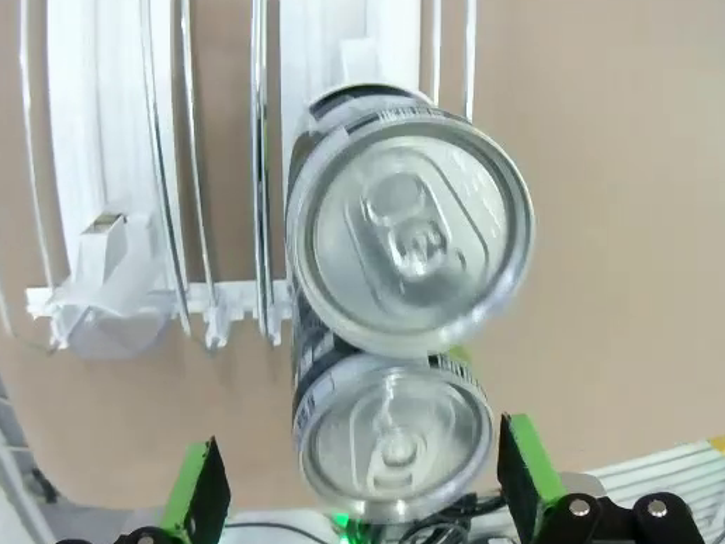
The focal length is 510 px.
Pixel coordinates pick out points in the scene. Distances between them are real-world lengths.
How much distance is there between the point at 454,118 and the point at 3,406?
1651 mm

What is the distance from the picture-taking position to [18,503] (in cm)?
133.7

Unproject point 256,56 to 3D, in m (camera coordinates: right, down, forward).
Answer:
(-0.048, -0.099, 0.218)

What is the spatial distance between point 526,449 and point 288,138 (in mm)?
171

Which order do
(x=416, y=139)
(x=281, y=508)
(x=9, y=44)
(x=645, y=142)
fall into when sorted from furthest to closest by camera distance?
(x=281, y=508) > (x=645, y=142) > (x=9, y=44) > (x=416, y=139)

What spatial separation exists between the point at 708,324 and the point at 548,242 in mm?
169

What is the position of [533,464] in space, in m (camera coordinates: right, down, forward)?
(0.042, 0.047, 0.115)

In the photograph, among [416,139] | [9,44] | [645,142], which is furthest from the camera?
[645,142]

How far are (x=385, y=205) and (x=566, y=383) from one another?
267mm

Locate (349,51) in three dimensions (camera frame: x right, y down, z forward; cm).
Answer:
(-0.5, -9.8, 21.3)

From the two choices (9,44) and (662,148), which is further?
(662,148)

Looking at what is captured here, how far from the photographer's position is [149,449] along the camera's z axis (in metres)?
0.30

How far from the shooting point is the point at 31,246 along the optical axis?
239mm

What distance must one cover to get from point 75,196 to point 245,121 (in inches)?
3.75

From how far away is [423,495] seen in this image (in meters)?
0.14

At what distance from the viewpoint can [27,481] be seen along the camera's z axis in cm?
134.5

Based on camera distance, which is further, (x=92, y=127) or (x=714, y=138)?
(x=714, y=138)

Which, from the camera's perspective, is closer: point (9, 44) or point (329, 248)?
point (329, 248)

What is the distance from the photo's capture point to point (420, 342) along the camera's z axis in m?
0.12

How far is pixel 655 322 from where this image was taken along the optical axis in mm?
312

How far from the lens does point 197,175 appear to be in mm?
234

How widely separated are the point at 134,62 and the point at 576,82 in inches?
8.81

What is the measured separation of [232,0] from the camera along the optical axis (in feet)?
0.68
